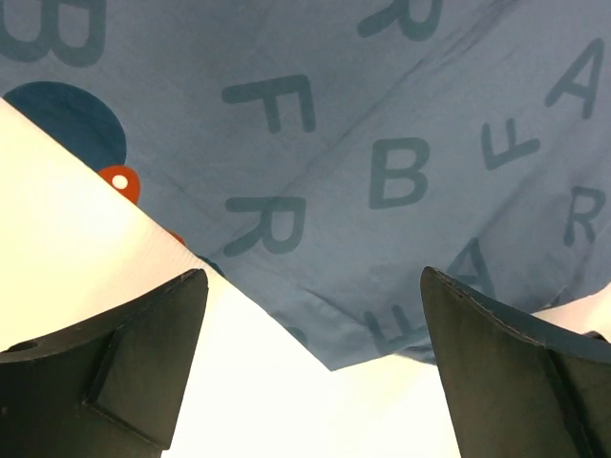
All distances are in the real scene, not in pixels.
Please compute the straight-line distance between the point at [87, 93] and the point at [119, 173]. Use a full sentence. The distance from the point at [87, 93] to the point at [119, 173] is 49 mm.
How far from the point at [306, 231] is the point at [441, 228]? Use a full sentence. The 3D distance between the point at [441, 228] and the point at [306, 231] comes to 114 mm.
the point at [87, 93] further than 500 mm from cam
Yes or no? No.
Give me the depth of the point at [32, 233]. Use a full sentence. The depth of the point at [32, 233] is 238 mm.
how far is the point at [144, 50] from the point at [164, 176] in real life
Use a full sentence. Going straight from the point at [164, 176] to the point at [144, 50] covers 76 mm.
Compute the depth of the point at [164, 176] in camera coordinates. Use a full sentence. The z-distance from the camera to the point at [164, 176] is 246 mm.
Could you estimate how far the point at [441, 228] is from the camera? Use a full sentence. From the viewpoint of this photo, the point at [441, 228] is 308 mm away.
